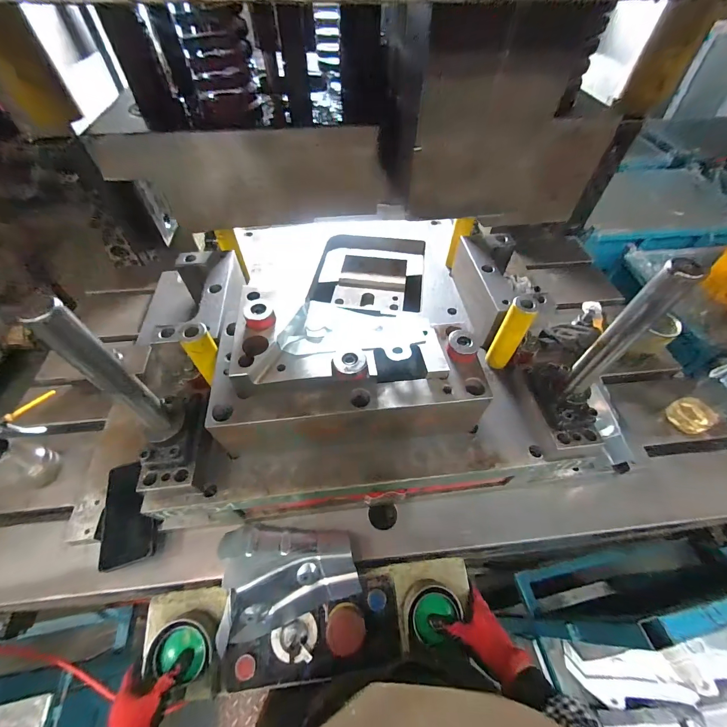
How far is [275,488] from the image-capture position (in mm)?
475

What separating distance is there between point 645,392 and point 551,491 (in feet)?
1.184

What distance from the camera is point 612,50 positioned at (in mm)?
361

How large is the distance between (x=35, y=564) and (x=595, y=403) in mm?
1031

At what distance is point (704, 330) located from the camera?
1.462 meters

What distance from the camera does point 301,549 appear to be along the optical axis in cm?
49.7

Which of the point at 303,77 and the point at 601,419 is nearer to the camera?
the point at 303,77

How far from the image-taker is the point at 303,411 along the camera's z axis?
0.436 metres

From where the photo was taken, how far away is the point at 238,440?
48.6cm

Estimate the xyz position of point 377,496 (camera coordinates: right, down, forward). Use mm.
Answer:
(21, 212, 518)

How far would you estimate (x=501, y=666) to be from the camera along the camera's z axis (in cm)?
41.1

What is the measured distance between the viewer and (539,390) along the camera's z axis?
0.494 m

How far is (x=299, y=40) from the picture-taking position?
0.655 ft

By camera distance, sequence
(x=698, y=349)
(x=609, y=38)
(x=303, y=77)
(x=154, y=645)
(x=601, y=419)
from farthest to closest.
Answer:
(x=698, y=349) > (x=601, y=419) > (x=154, y=645) > (x=609, y=38) > (x=303, y=77)

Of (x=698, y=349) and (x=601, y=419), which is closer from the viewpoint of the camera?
(x=601, y=419)

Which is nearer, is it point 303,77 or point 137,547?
point 303,77

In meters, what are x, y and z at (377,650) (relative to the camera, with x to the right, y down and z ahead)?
(0.020, 0.418, 0.477)

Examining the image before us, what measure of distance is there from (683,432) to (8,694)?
4.326 feet

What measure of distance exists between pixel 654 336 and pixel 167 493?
0.954 metres

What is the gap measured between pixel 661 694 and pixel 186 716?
3.885ft

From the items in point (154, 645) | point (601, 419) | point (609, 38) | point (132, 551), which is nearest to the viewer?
point (609, 38)

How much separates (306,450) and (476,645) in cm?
35.0

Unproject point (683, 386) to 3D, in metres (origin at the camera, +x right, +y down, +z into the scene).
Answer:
(0.693, 0.050, 0.708)
